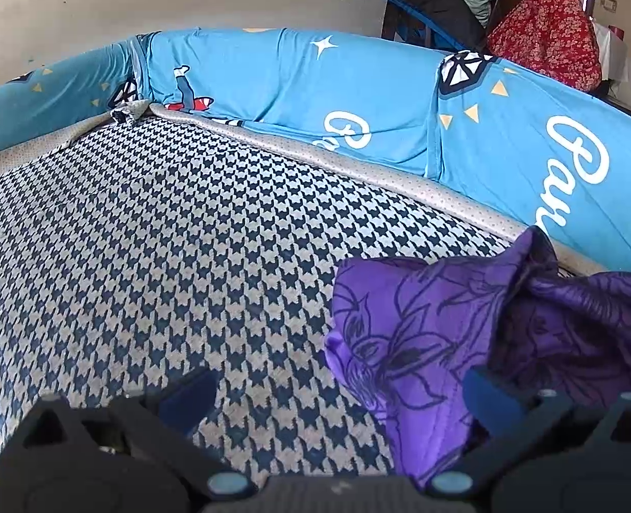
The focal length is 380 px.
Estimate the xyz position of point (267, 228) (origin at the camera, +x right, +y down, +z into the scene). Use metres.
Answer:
(-0.049, -0.029, 0.393)

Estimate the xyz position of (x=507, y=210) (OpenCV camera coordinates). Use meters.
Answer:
(0.217, -0.056, 0.394)

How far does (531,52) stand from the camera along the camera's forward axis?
0.940 metres

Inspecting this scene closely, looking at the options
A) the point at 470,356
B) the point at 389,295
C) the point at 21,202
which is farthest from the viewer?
the point at 21,202

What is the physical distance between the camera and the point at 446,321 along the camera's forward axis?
6.74 inches

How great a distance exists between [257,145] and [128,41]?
1.639 feet

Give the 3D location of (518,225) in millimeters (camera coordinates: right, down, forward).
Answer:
(220, -37, 372)

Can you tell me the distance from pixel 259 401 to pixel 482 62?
1.400ft

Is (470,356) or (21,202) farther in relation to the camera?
(21,202)

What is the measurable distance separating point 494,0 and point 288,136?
1.146m

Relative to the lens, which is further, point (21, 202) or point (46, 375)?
point (21, 202)

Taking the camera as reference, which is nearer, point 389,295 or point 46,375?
point 389,295

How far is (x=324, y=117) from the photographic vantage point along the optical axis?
513 mm

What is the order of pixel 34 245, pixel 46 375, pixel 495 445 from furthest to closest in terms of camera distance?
pixel 34 245, pixel 46 375, pixel 495 445

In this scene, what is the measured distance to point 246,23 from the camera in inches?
48.75

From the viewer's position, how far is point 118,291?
0.327 m

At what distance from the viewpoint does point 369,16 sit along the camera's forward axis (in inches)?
59.76

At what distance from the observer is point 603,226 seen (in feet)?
1.075

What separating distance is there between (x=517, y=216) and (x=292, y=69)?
375 mm

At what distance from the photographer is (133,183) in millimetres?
467

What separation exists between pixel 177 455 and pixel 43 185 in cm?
60.9

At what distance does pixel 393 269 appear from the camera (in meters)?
0.224

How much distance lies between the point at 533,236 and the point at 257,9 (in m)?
1.421
